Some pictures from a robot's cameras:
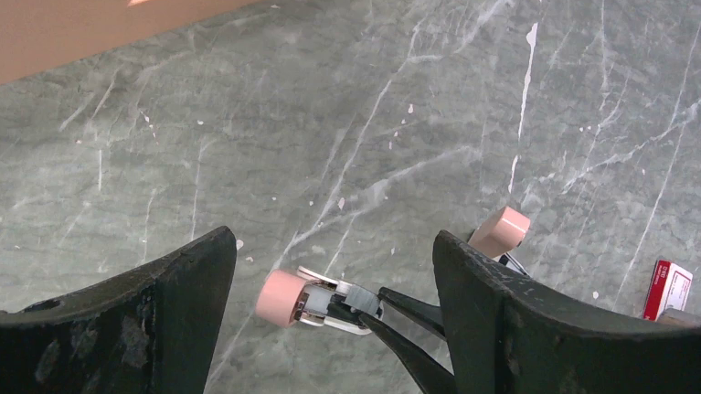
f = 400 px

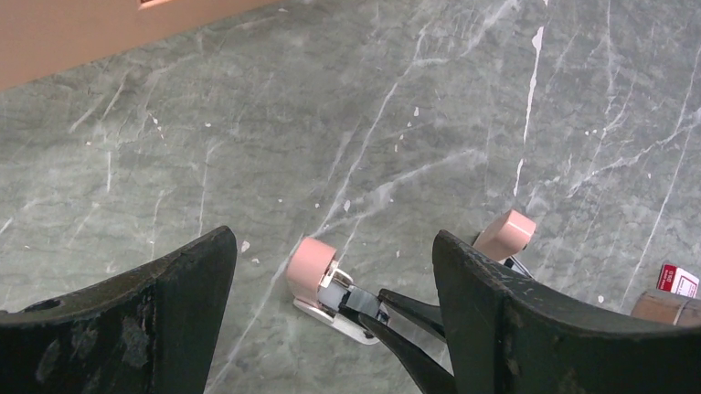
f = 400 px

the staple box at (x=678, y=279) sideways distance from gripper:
right by 12.3in
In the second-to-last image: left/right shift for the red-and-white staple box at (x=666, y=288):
right by 11.9in
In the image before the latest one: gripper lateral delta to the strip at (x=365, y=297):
right by 0.6in
